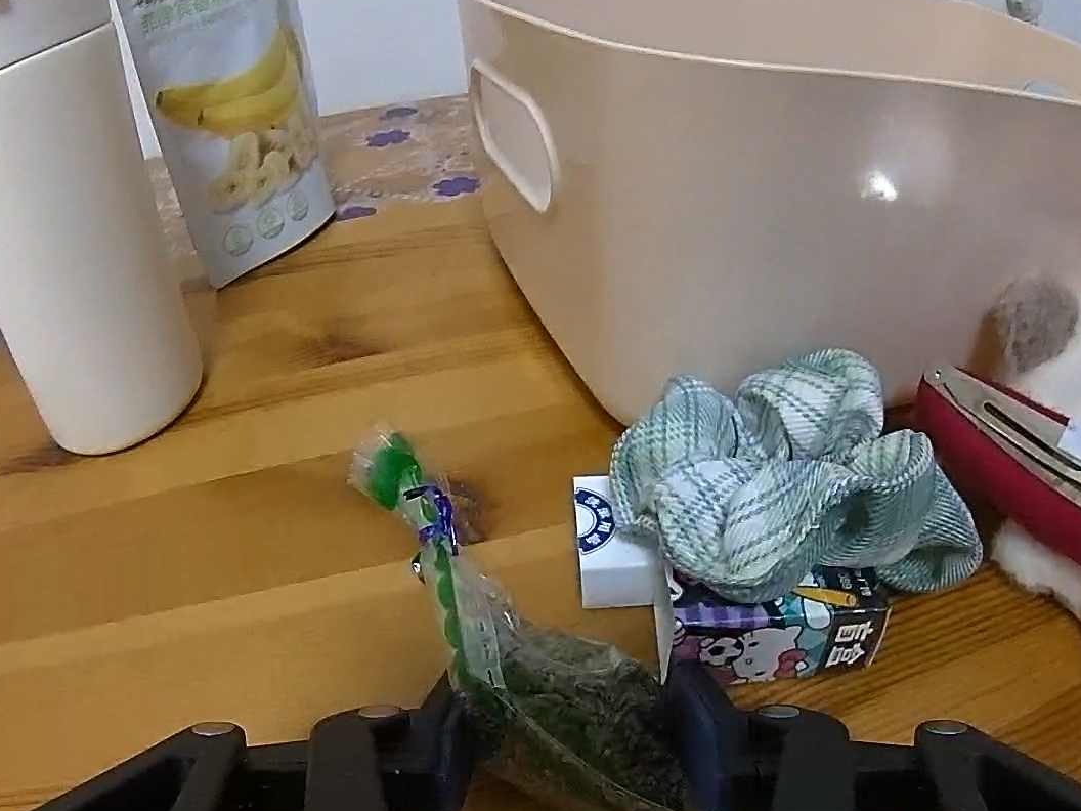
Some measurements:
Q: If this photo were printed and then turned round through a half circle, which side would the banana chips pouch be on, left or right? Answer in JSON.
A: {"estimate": "right"}
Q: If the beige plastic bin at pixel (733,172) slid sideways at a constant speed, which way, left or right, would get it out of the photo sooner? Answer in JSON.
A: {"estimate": "right"}
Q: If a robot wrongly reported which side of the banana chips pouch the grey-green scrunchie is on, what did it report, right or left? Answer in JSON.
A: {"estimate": "left"}
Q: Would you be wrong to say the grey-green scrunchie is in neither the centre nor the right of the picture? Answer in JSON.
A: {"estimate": "yes"}
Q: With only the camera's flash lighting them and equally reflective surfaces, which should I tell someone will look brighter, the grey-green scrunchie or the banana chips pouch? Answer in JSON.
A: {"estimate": "the grey-green scrunchie"}
